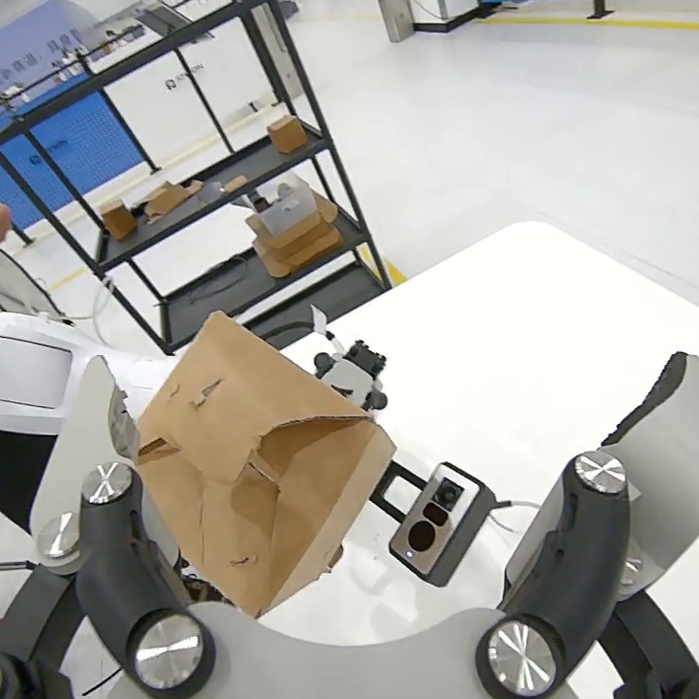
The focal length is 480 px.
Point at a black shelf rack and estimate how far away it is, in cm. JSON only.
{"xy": [238, 285], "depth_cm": 162.6}
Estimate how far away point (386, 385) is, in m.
0.62
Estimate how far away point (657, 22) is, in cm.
268.6
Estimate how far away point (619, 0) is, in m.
2.87
